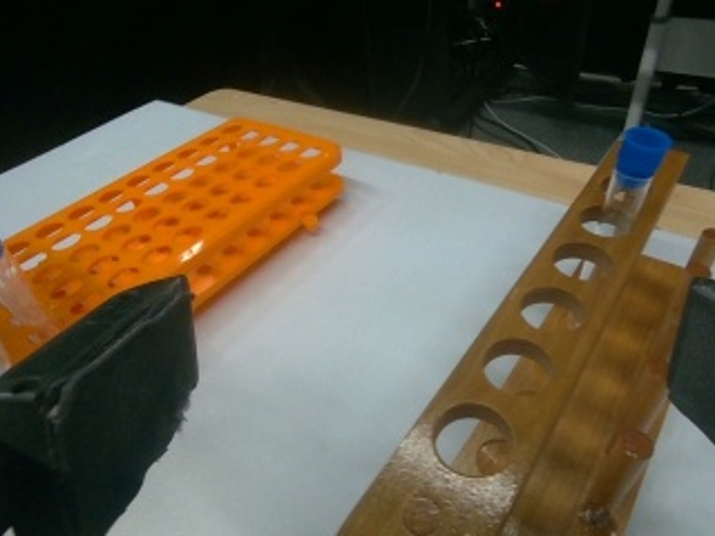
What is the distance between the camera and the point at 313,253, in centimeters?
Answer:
I'd estimate 34.8 centimeters.
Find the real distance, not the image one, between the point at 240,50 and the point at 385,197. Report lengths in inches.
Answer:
About 53.3 inches.
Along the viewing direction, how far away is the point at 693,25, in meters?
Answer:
1.284 meters from the camera.
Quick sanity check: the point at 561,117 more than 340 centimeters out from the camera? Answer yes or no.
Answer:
No
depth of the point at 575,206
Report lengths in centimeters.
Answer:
Maybe 21.2 centimeters.
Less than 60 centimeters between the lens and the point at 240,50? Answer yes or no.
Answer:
No
